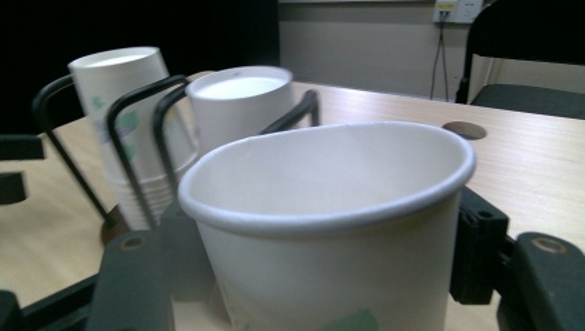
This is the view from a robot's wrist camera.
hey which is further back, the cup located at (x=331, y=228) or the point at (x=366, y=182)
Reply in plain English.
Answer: Of the cup located at (x=331, y=228) and the point at (x=366, y=182), the more remote from the camera is the point at (x=366, y=182).
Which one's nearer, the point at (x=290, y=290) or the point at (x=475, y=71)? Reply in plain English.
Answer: Comparing the point at (x=290, y=290) and the point at (x=475, y=71), the smaller distance from the camera belongs to the point at (x=290, y=290).
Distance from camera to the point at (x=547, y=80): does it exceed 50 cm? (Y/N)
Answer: Y
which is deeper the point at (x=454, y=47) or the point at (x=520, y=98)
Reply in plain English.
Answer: Of the point at (x=454, y=47) and the point at (x=520, y=98), the one farther from the camera is the point at (x=454, y=47).
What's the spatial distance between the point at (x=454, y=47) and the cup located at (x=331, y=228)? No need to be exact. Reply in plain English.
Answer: The straight-line distance between the point at (x=454, y=47) and the cup located at (x=331, y=228) is 150 cm.
